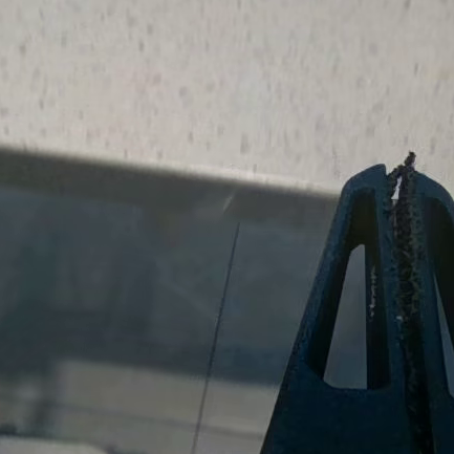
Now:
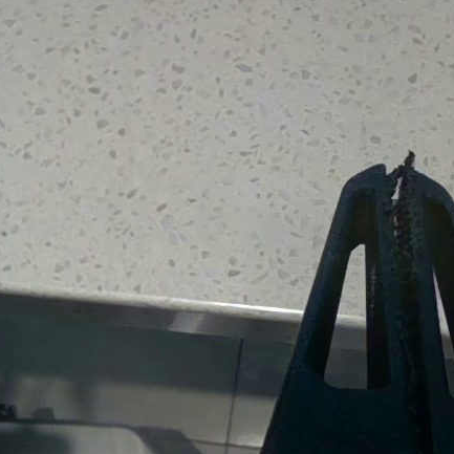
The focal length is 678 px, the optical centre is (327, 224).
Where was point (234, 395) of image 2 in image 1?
[208, 378]
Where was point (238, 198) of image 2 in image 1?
[251, 88]
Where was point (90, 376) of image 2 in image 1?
[65, 355]
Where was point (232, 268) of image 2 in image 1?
[244, 143]
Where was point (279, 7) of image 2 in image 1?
out of view
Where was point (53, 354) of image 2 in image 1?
[30, 332]
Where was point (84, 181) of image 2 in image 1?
[115, 66]
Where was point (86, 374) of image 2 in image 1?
[61, 352]
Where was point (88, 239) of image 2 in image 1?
[117, 113]
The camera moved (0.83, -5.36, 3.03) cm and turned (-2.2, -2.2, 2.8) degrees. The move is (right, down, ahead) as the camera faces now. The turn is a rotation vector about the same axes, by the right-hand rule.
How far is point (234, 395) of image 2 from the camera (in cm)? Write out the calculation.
Match in image 1: (208, 378)
Lens distortion: small
Corrected for the turn = (208, 378) rotated by (2.2, 2.2, -2.8) degrees = (242, 355)
Disparity in y = 355 - 395 = -40 px
Pixels from centre = 355 - 224 = 131 px
Depth = (focal length * move down - pixels from centre * move ahead) / disparity = (678 * (-5.36) - 131 * 3.03) / (-40) = (-3634.08 - 396.93) / (-40) = -4031.01 / (-40) = 100.8 cm
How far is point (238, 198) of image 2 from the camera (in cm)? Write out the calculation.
Match in image 1: (251, 88)
Lens distortion: small
Corrected for the turn = (251, 88) rotated by (2.2, 2.2, -2.8) degrees = (270, 65)
Disparity in y = 65 - 198 = -133 px
Pixels from centre = 65 - 224 = -159 px
Depth = (focal length * move down - pixels from centre * move ahead) / disparity = (678 * (-5.36) - (-159) * 3.03) / (-133) = (-3634.08 - (-481.77)) / (-133) = -3152.31 / (-133) = 23.7 cm
